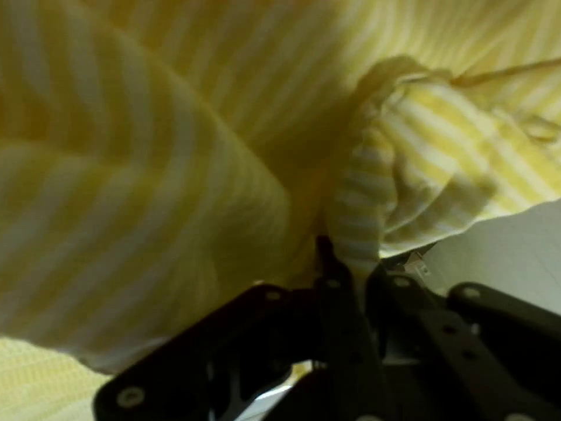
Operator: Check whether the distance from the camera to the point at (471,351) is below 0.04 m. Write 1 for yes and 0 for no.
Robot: 0
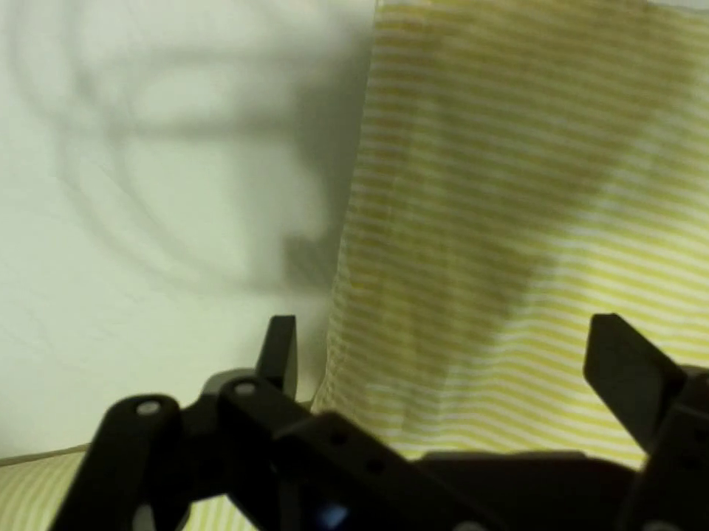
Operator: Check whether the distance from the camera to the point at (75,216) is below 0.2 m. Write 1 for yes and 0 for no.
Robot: 0
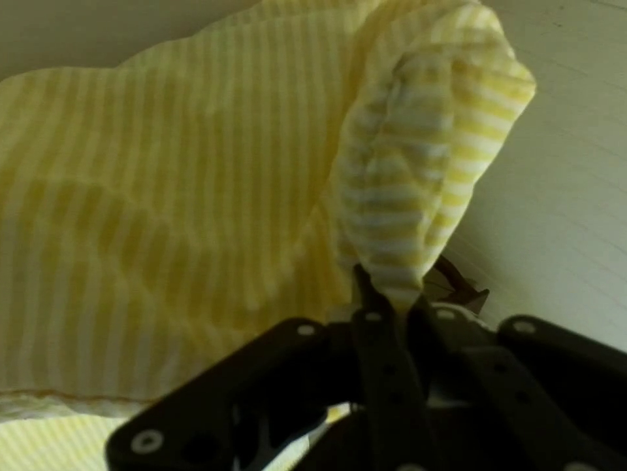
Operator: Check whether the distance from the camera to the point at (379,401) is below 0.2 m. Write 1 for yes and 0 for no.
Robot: 1
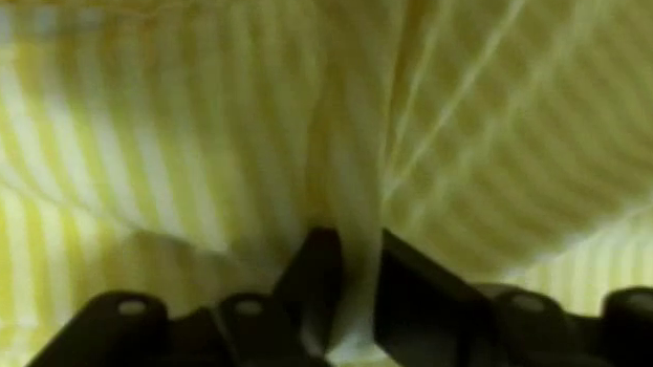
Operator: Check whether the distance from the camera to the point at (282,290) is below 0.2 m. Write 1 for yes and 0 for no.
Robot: 1
